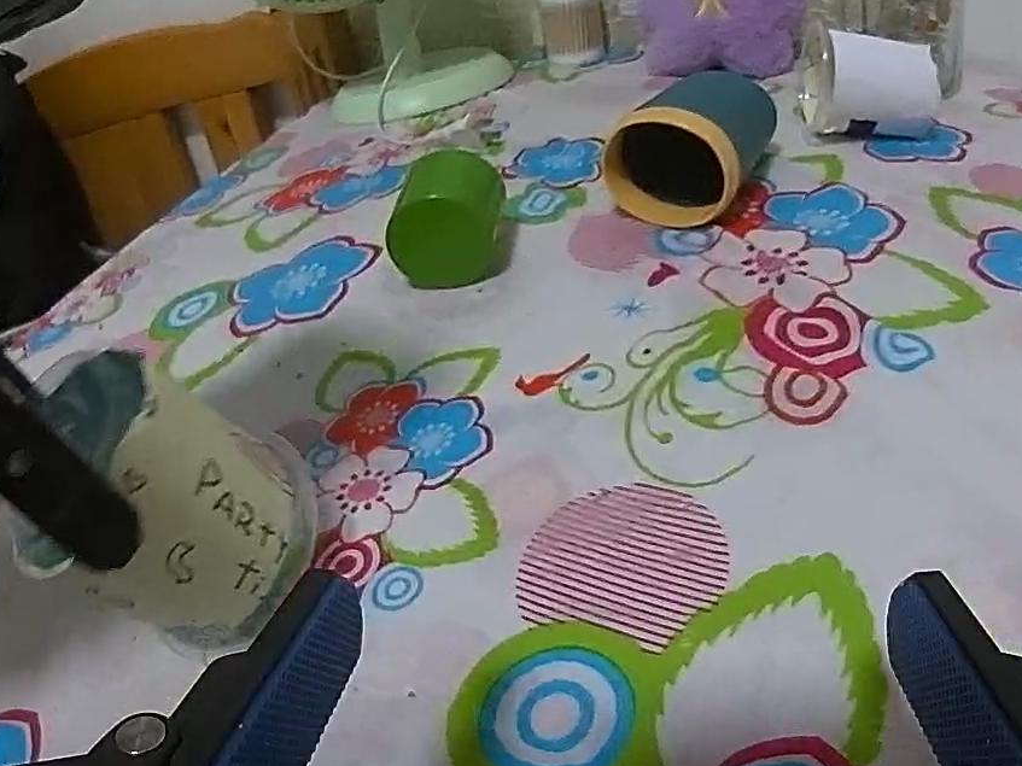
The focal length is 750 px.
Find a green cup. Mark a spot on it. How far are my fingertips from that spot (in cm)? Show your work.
Where the fingertips would meet: at (628, 584), depth ≈ 12.9 cm
Green cup: at (444, 226), depth ≈ 31.4 cm
Ahead = object depth - fingertip depth = 31.4 - 12.9 = 18.5 cm
Right of the fingertips ≈ -7.9 cm
Down from the fingertips ≈ -10.3 cm
Straight-line distance = √(ahead² + right² + down²) = √(18.5² + (-7.9)² + (-10.3)²) = 22.6 cm
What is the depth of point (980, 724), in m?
0.08
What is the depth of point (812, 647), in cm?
17.2
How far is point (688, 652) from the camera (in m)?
0.18
